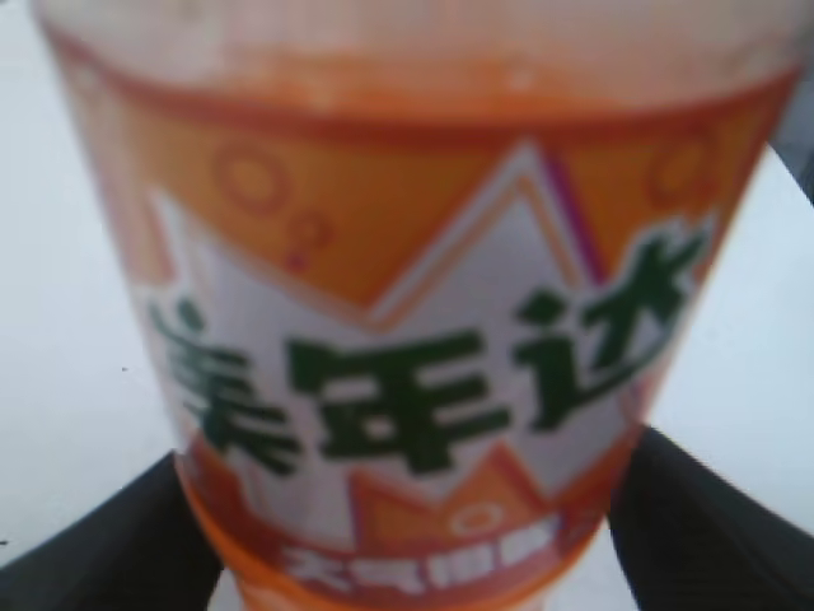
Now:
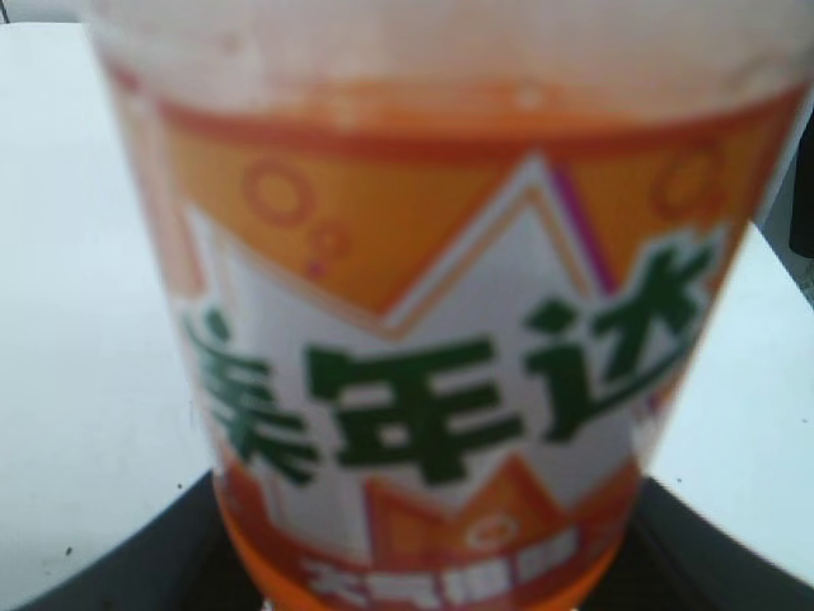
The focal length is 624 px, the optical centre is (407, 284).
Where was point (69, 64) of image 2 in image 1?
out of view
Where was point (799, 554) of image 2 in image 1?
out of view
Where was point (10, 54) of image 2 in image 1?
out of view
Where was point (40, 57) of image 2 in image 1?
out of view
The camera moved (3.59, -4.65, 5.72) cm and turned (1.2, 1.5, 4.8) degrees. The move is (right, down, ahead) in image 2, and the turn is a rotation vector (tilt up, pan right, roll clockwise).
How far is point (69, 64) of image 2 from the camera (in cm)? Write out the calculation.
Match in image 1: out of view, so can't triangulate
Depth by eye: about 42.0 cm
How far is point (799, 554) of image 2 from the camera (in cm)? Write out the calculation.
Match in image 1: out of view, so can't triangulate
Depth by eye: about 17.3 cm
